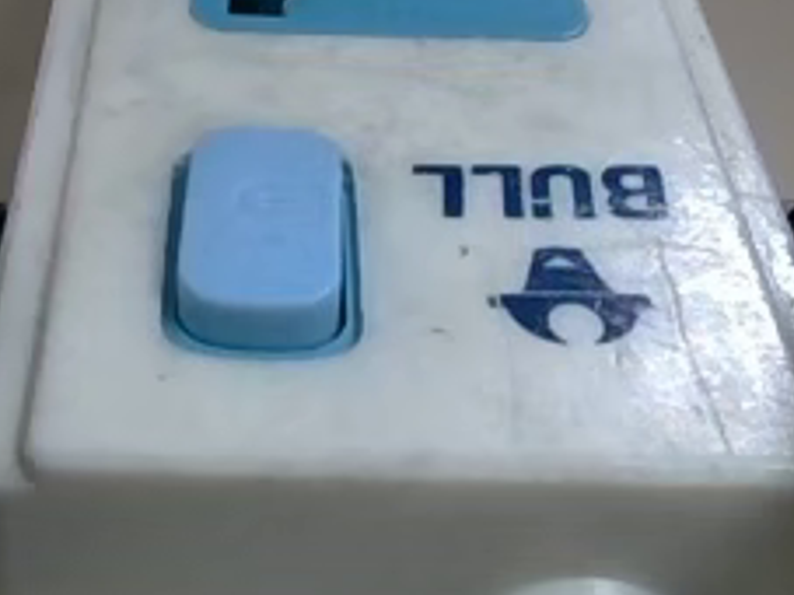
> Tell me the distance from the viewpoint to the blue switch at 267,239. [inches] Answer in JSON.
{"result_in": 3.6}
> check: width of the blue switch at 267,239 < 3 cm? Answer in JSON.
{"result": true}
